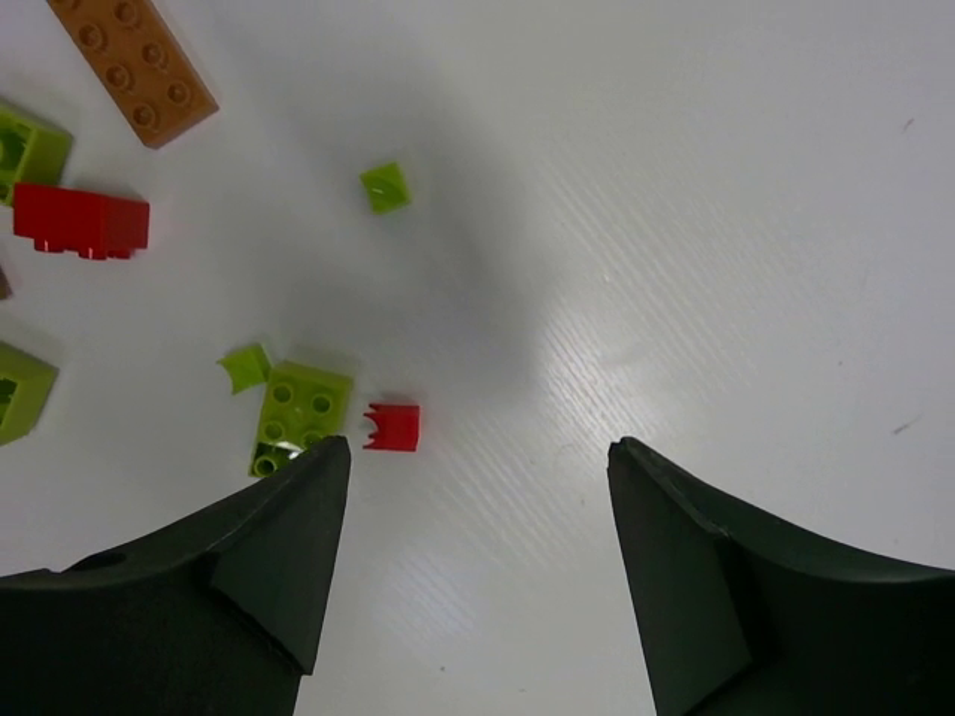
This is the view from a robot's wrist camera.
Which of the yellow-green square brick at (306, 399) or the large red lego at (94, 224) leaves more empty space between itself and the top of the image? the yellow-green square brick
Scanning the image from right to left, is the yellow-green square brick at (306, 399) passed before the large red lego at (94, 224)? yes
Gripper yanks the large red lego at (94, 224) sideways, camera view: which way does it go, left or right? right
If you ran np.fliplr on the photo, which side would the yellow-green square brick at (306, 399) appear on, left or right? right
